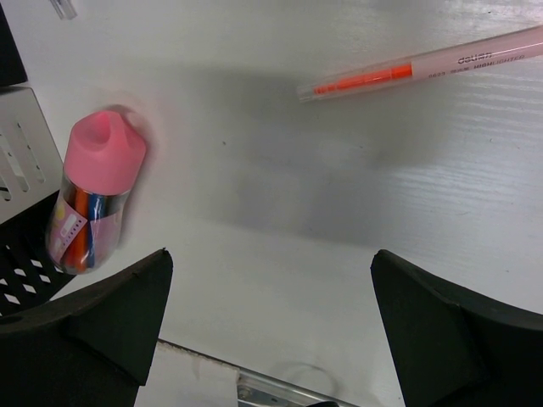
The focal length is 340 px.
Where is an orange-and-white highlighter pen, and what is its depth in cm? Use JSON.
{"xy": [523, 44], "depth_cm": 13.0}
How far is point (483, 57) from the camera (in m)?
0.135
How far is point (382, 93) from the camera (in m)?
0.158
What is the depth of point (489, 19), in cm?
13.1
